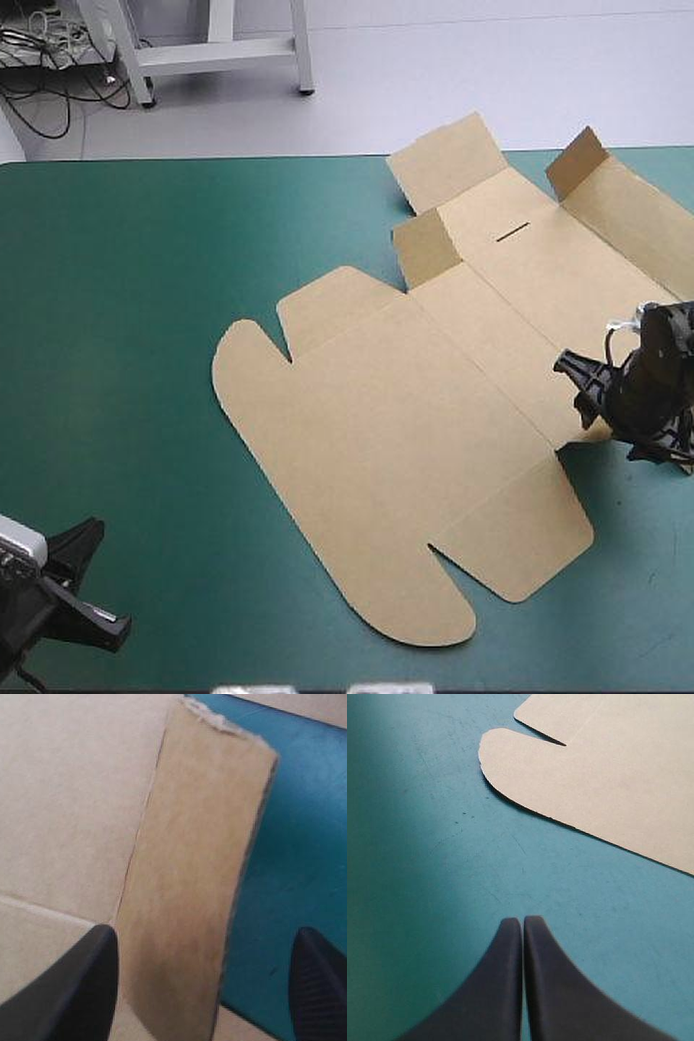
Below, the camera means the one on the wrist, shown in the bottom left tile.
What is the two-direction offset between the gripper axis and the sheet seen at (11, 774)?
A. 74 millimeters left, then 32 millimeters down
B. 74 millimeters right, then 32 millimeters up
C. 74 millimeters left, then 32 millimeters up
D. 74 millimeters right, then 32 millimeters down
C

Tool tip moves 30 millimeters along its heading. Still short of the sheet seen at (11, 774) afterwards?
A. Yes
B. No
A

